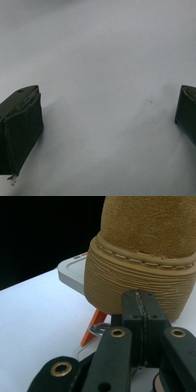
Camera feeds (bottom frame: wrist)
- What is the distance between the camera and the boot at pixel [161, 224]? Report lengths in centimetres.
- 11.1 centimetres
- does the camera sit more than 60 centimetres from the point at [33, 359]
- No
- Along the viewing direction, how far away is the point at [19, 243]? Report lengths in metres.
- 1.107 metres
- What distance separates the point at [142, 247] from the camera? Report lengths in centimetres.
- 12.3 centimetres
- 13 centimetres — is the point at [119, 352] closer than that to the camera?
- Yes
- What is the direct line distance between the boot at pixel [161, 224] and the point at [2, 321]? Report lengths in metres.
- 0.365 metres
